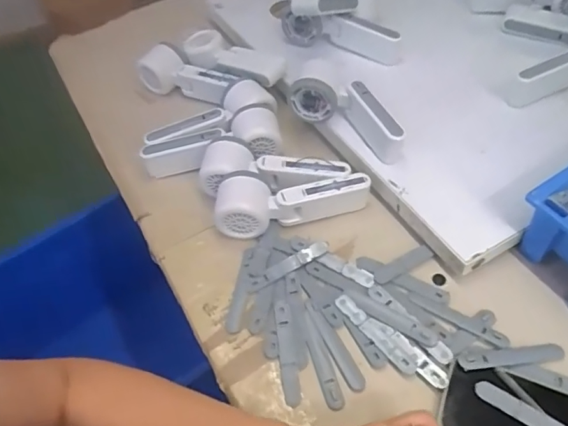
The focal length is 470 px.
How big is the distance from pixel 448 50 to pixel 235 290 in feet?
1.455

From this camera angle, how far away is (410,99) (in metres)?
0.642

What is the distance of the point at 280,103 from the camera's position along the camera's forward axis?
2.013ft

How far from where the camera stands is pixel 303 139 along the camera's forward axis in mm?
615

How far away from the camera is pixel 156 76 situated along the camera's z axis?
654 millimetres

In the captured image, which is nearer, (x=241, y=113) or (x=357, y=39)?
(x=241, y=113)

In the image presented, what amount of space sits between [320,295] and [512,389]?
0.183 m

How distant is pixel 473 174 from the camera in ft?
2.117

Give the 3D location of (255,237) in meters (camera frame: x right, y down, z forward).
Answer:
(-0.030, 0.026, 0.502)

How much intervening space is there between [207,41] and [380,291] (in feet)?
1.401

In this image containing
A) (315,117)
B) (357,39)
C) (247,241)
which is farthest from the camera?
(357,39)

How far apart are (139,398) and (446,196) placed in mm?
486

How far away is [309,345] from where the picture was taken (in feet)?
1.396

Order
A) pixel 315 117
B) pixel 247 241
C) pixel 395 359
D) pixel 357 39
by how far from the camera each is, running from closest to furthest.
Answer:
pixel 395 359
pixel 247 241
pixel 315 117
pixel 357 39

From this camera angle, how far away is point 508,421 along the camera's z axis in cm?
37.2

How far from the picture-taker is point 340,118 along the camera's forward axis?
0.555 metres

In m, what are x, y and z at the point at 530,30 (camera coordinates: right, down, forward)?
(0.337, -0.249, 0.634)

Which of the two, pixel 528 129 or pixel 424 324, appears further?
pixel 528 129

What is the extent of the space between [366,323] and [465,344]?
0.294 ft

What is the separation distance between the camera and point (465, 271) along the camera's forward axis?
1.451ft

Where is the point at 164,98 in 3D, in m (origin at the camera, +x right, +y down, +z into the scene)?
(-0.174, -0.166, 0.678)

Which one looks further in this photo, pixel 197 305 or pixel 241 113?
pixel 241 113

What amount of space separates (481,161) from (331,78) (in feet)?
0.769
